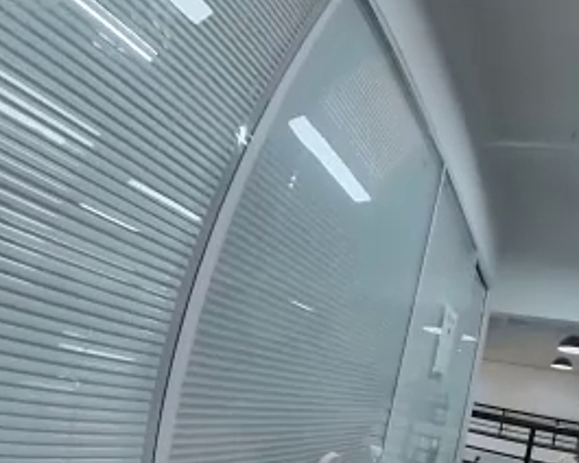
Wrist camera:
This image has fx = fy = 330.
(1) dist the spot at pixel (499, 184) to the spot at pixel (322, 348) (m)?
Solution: 3.16
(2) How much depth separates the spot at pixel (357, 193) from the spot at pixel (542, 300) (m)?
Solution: 1.67
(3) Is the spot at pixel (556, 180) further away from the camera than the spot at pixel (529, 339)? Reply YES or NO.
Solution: NO
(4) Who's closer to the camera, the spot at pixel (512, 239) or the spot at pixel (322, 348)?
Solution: spot at pixel (322, 348)
